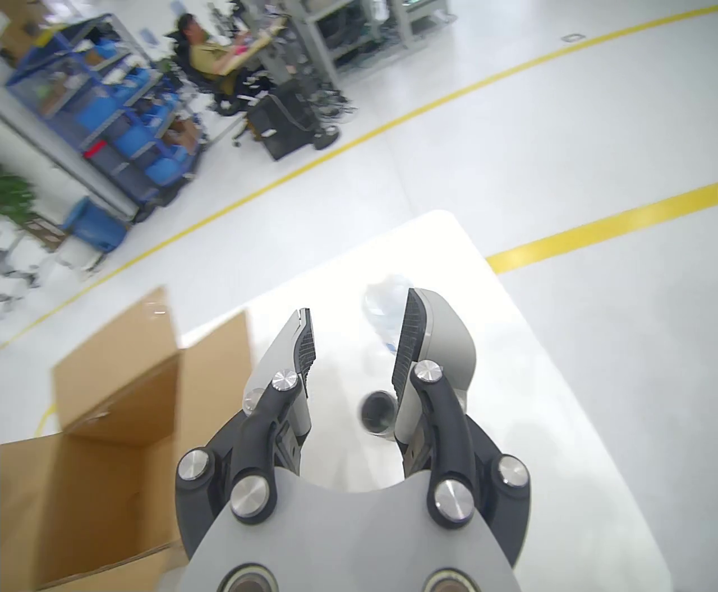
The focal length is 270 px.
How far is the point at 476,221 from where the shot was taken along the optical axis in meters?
1.243

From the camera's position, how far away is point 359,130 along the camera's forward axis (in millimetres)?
2162

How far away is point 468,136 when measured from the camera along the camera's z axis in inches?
61.75

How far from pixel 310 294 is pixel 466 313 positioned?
0.976 feet

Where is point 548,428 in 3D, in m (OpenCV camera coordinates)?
(0.214, 0.138, 0.298)

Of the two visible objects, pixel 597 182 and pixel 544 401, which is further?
pixel 597 182

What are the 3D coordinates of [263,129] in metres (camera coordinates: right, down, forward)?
(-0.772, -1.474, 2.263)

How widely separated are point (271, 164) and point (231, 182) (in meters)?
0.462

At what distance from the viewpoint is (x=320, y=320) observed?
0.511m

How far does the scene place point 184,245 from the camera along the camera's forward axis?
2.343 meters

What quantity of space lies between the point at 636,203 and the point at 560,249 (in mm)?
360

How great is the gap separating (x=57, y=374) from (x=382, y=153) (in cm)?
194.4

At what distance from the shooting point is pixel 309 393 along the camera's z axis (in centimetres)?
44.7

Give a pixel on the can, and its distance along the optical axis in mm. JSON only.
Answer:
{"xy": [377, 414], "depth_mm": 322}

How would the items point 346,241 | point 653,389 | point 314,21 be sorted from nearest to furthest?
point 653,389 < point 346,241 < point 314,21

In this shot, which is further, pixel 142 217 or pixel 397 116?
pixel 142 217

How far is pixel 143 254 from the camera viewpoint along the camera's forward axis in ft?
8.526

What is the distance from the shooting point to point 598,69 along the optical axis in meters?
1.393
